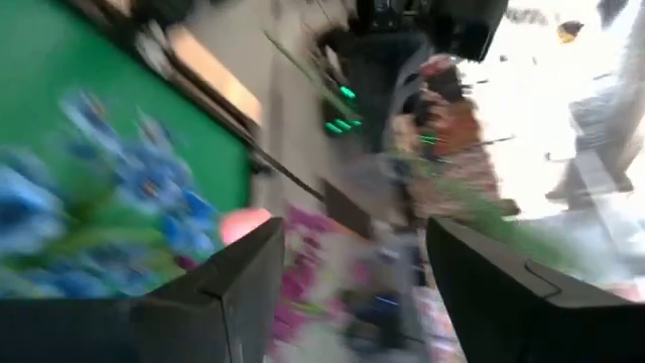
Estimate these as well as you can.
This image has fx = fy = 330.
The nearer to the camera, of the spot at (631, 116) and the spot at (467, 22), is the spot at (467, 22).
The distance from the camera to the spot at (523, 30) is 366 centimetres.
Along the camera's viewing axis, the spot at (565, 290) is 6 centimetres out.
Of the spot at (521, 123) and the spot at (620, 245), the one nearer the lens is the spot at (620, 245).
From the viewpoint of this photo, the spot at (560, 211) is 323 centimetres away.
